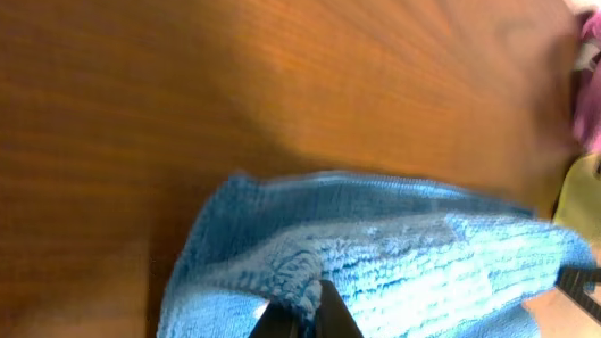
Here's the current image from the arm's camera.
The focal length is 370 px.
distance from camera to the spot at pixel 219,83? 0.129 meters.
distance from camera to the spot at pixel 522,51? 0.334 meters.
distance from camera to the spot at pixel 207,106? 0.126 meters.
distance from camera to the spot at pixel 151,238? 0.114 meters.
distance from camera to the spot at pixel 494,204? 0.284 meters.
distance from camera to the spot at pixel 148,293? 0.113 meters.
